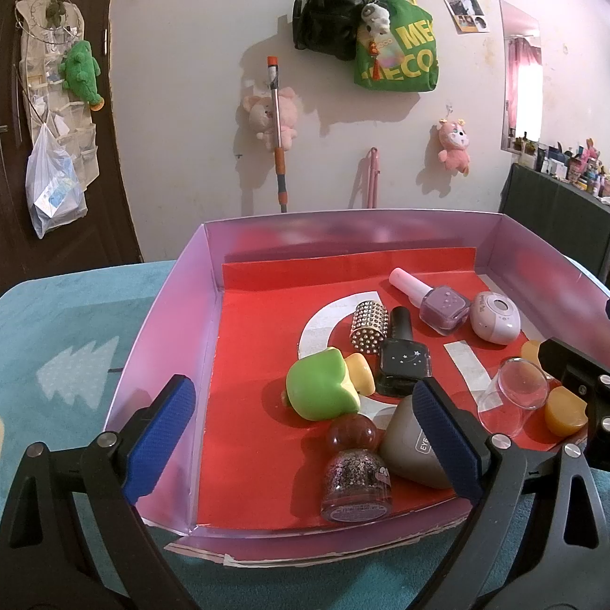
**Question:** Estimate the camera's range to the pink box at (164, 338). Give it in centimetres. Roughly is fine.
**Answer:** 15 centimetres

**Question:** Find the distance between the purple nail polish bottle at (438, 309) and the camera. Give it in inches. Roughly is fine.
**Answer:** 8 inches

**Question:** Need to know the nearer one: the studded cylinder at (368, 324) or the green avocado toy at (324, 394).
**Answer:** The green avocado toy

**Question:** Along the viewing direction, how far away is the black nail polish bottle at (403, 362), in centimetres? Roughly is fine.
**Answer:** 16 centimetres

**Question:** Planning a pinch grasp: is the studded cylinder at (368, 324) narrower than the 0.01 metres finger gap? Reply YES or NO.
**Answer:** NO

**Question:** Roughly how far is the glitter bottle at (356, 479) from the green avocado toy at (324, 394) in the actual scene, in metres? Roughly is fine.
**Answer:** 0.05 metres

